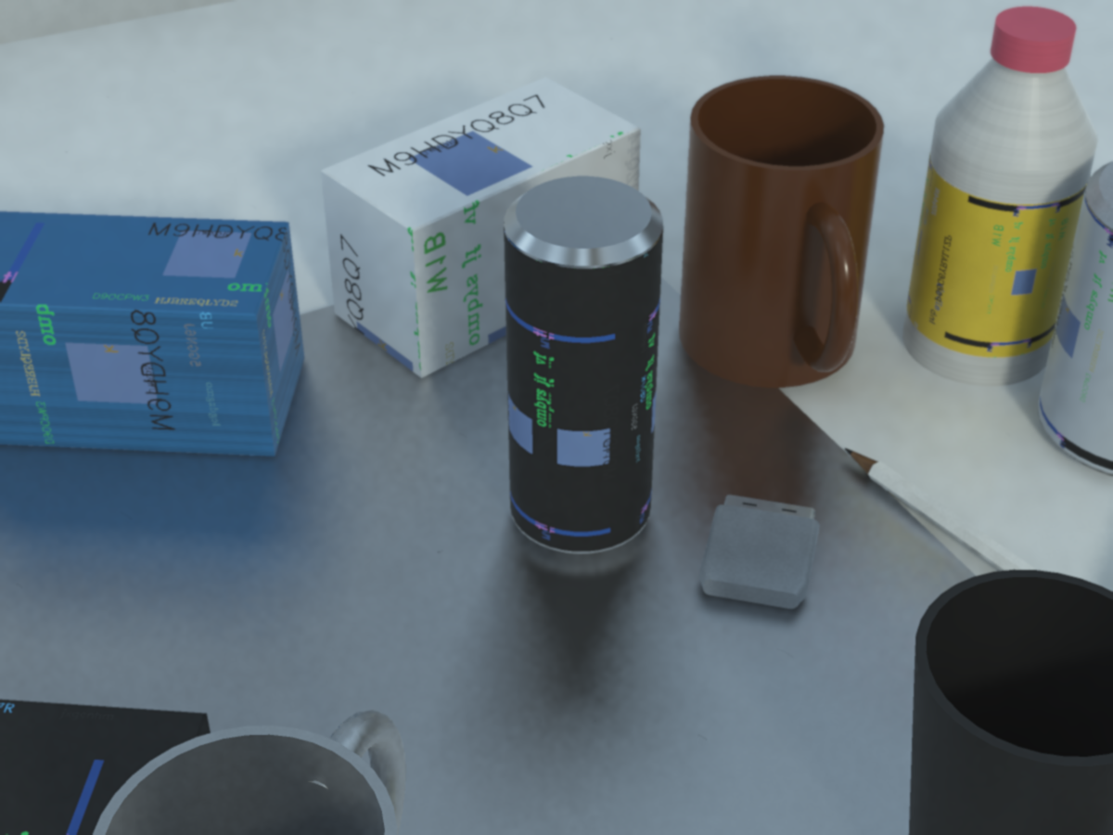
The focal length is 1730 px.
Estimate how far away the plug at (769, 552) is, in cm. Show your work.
Real size ≈ 3.8 cm
Edge pixels: (707, 542), (812, 560)
Size in the image = √((812 − 707)² + (560 − 542)²) = 107 px
Distance = focal length × real size / size in the image = 1730 × 3.8 / 107 = 61.4 cm
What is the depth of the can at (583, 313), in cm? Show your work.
Real size ≈ 13.8 cm
Edge pixels: (583, 176), (583, 553)
Size in the image = 553 − 176 = 377 px
Distance = focal length × real size / size in the image = 1730 × 13.8 / 377 = 63.3 cm
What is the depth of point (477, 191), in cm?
69.7
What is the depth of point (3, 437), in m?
0.68
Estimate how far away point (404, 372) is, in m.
0.72
